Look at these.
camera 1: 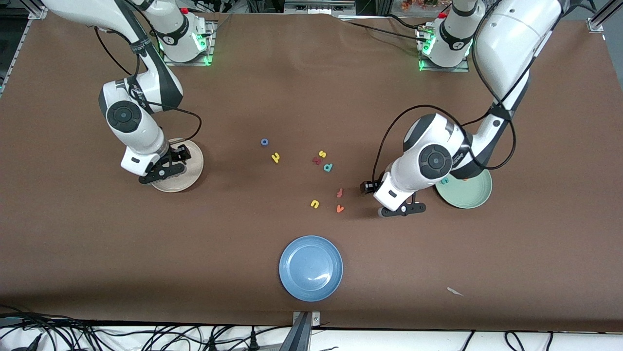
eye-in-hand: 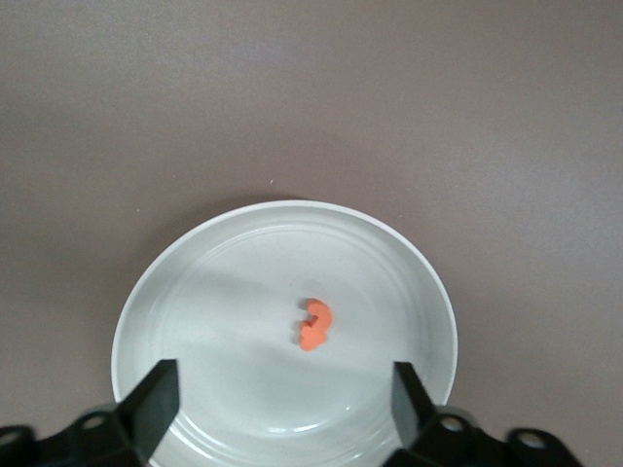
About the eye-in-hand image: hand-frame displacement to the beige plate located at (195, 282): Left: 57 mm / up: 26 mm / forward: 56 mm.
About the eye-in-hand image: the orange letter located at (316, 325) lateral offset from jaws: Right: 13 mm.
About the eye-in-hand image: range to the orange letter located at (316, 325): 228 mm.
